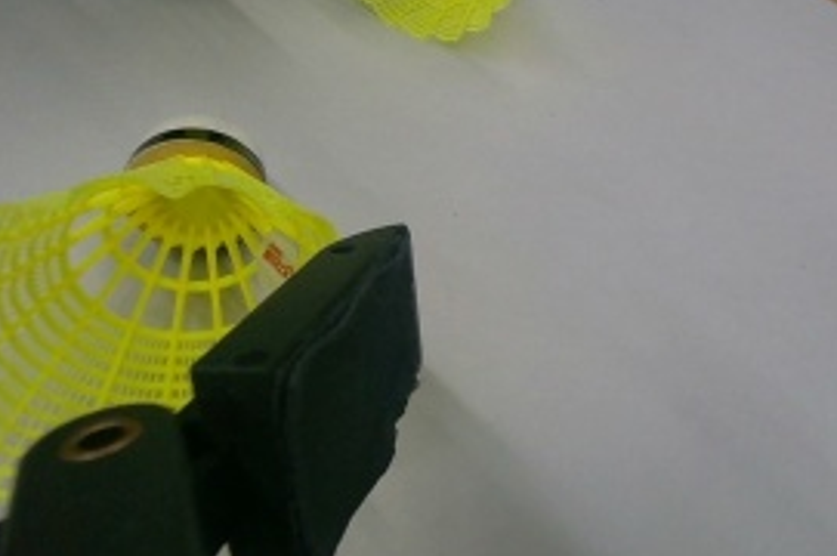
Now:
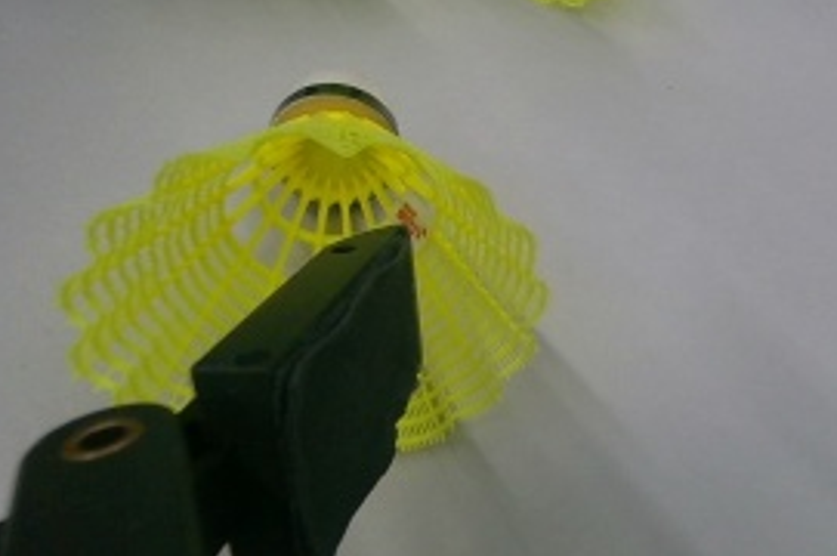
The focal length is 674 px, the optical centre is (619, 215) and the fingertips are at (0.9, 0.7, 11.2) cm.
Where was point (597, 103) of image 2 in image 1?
[476, 134]
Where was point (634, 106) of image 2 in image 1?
[514, 135]
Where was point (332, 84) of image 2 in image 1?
[190, 129]
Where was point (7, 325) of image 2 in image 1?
out of view
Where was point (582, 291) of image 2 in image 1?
[466, 319]
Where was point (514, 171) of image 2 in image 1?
[392, 205]
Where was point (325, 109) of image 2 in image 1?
[182, 154]
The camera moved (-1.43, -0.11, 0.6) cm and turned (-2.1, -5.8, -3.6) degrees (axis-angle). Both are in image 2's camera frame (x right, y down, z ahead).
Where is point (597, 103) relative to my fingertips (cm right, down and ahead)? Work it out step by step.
Same point in image 1: (476, 134)
Lens distortion: small
With the camera's turn undone = (476, 134) rotated by (2.1, 5.8, 3.6) degrees = (551, 104)
Disparity in x = 551 - 597 = -46 px
Pixels from centre = 551 - 619 = -68 px
Depth = (focal length * move right - pixels from centre * move ahead) / disparity = (674 * (-1.43) - (-68) * 0.6) / (-46) = (-963.82 - (-40.8)) / (-46) = -923.02 / (-46) = 20.1 cm
Right of the camera = (x - centre x) * depth / focal length = (597 - 619) * 20.1 / 674 = -0.7 cm
Down from the camera = (y - centre y) * depth / focal length = (103 - 215) * 20.1 / 674 = -3.3 cm
Offset = (right, down, depth) - fingertips = (-0.7, -3.3, 20.1) - (0.9, 0.7, 11.2) = (-1.6, -4.0, 8.9) cm
Between the fingers? no
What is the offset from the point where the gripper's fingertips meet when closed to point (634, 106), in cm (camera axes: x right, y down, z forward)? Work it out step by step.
Same point in image 1: (514, 135)
Lens distortion: small
With the camera's turn undone = (514, 135) rotated by (2.1, 5.8, 3.6) degrees = (589, 106)
Disparity in x = 589 - 634 = -45 px
Pixels from centre = 589 - 619 = -30 px
Depth = (focal length * move right - pixels from centre * move ahead) / disparity = (674 * (-1.43) - (-30) * 0.6) / (-45) = (-963.82 - (-18)) / (-45) = -945.82 / (-45) = 21.0 cm
Right of the camera = (x - centre x) * depth / focal length = (634 - 619) * 21.0 / 674 = 0.5 cm
Down from the camera = (y - centre y) * depth / focal length = (106 - 215) * 21.0 / 674 = -3.4 cm
Offset = (right, down, depth) - fingertips = (0.5, -3.4, 21.0) - (0.9, 0.7, 11.2) = (-0.4, -4.1, 9.8) cm
Between the fingers? no
